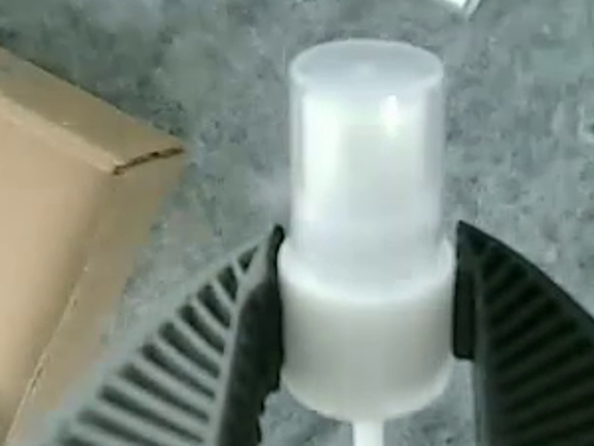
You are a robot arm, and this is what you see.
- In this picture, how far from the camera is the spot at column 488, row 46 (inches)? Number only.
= 9.8
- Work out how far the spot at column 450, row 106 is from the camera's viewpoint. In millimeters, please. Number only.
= 252
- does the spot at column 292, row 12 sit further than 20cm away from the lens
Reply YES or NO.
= YES
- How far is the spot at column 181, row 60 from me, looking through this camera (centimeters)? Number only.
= 26.2
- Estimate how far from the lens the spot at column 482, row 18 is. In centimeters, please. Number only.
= 24.9
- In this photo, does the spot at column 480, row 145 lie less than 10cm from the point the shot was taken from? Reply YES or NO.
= NO
